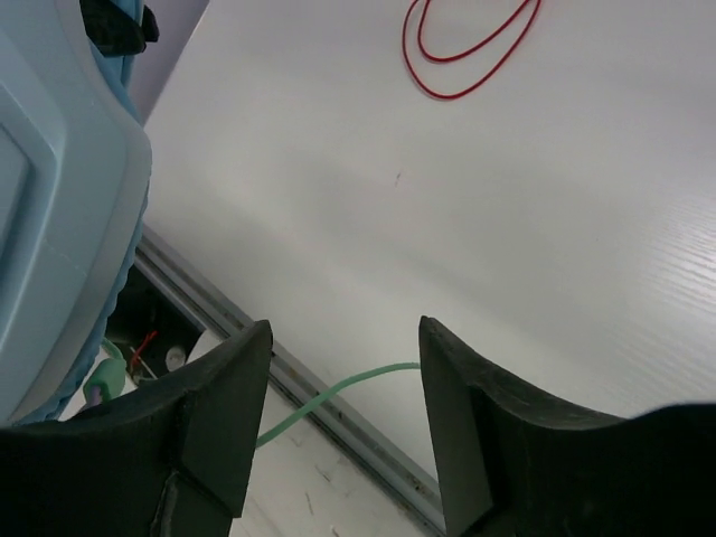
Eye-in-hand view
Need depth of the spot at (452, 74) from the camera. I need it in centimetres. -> It's 38.7 centimetres away.
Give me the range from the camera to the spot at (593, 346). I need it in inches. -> Around 11.2 inches.
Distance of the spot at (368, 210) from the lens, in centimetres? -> 39.9 centimetres.
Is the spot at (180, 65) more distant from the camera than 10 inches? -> Yes.
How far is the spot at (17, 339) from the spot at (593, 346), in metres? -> Estimated: 0.300 metres.
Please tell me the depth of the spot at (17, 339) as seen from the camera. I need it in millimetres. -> Around 79 millimetres.
